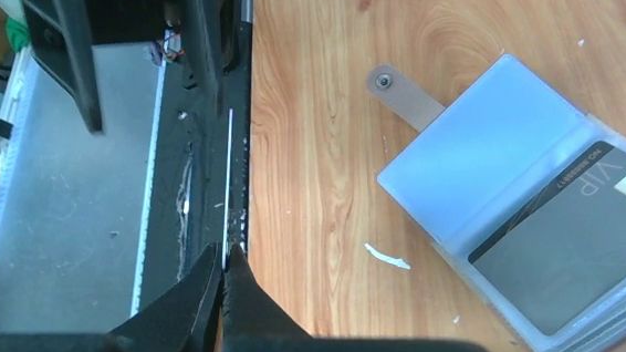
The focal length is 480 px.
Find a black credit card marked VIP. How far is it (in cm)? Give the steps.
Location: (601, 147)
Edges: (468, 258), (606, 143)
Size in the image = √((606 - 468)² + (258 - 143)²) = 180 px
Actual size ≈ 8.4 cm
Depth = focal length · actual size / size in the image = 480 · 8.4 / 180 = 22.4 cm
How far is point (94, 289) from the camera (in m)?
0.48
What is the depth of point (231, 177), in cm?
40.6
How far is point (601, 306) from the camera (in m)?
0.20
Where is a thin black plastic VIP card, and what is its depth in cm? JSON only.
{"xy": [614, 208], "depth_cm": 21.1}
